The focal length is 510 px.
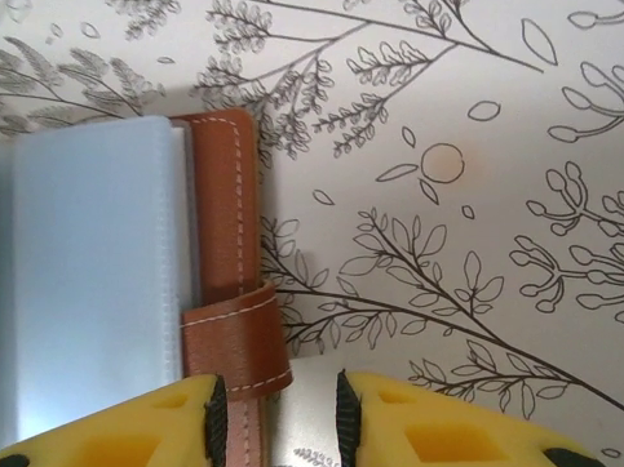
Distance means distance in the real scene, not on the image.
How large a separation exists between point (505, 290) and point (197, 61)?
9.3cm

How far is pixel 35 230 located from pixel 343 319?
8.5 cm

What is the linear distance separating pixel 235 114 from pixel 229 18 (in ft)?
0.100

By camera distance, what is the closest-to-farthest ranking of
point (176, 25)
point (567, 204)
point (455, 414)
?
point (455, 414) → point (567, 204) → point (176, 25)

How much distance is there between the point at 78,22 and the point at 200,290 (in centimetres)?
9.2

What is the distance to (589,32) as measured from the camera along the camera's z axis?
0.102 meters

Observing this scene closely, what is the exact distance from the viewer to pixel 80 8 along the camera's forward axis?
5.54 inches

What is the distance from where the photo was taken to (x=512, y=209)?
0.107 m

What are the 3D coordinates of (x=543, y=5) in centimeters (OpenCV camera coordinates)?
(4.8, -4.7, 10.4)

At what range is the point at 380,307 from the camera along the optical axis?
11.6 centimetres

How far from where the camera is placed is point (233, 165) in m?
0.113

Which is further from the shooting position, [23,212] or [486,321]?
[23,212]

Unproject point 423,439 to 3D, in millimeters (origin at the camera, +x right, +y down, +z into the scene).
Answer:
(16, 29, 74)

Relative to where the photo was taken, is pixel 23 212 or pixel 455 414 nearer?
pixel 455 414

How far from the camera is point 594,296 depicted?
0.103 meters

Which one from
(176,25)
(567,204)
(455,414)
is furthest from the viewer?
(176,25)

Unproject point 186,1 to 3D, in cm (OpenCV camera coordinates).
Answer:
(-3.4, -6.2, 13.0)

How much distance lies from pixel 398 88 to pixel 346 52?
1.5cm

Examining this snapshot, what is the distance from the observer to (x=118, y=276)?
0.119 meters

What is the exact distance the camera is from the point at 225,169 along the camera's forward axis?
113 millimetres

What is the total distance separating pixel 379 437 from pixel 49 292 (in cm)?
9.9

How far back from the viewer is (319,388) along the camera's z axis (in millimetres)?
121

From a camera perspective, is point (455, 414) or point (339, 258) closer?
point (455, 414)
